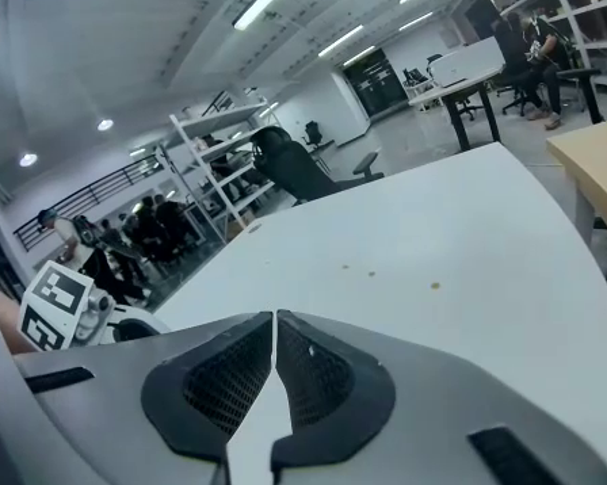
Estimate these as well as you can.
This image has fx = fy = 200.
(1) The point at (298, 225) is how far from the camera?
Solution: It's roughly 55 centimeters from the lens.
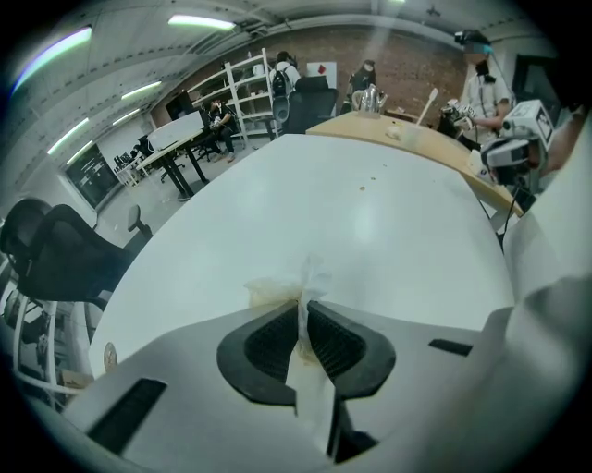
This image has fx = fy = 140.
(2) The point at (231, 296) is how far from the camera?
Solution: It's roughly 12 centimeters from the lens.
